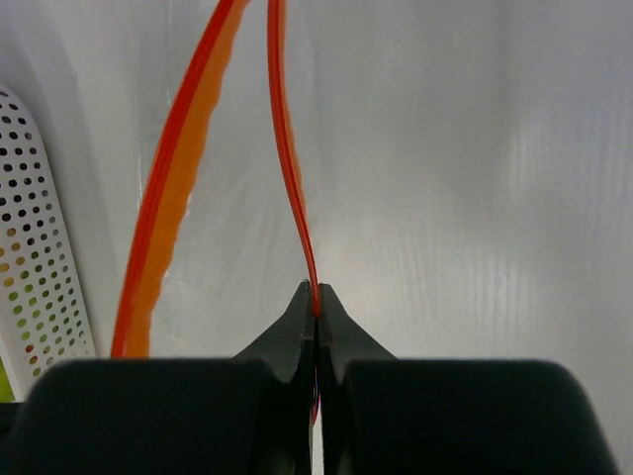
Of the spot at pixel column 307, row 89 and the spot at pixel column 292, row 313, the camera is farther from the spot at pixel column 307, row 89.
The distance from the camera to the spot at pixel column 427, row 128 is 20.5 centimeters.
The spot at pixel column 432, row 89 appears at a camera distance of 19.8 centimeters.
